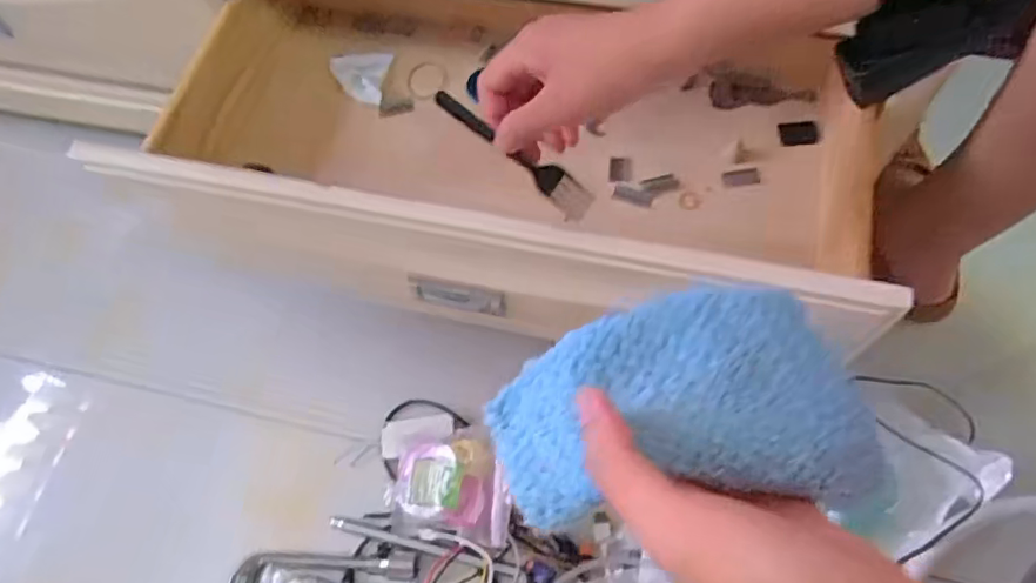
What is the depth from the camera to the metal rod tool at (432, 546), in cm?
59.8
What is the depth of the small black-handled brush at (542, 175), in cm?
40.3
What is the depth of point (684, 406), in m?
0.237
